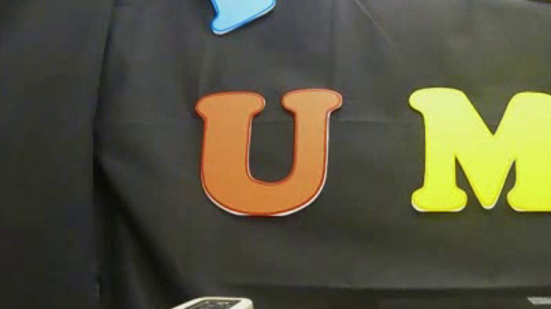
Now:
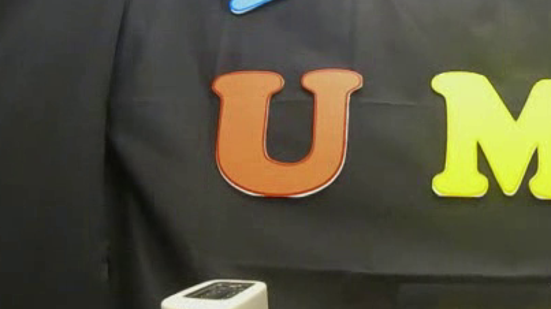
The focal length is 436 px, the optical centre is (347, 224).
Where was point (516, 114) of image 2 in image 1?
[493, 127]
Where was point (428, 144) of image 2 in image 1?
[407, 160]
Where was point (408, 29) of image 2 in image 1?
[385, 46]
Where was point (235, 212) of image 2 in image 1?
[221, 231]
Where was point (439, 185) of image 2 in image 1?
[418, 200]
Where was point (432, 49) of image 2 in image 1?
[410, 66]
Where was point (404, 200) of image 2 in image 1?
[384, 216]
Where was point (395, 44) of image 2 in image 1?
[373, 61]
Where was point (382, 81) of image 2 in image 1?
[361, 99]
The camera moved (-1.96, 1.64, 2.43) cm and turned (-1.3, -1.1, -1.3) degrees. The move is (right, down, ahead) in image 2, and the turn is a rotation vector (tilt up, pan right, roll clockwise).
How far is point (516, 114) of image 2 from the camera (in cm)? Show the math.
Match in image 1: (493, 127)
Lens distortion: too large to triangulate
Estimated depth ≈ 83.0 cm
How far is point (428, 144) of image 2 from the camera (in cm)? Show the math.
Match in image 1: (407, 160)
Lens distortion: too large to triangulate
Estimated depth ≈ 82.8 cm
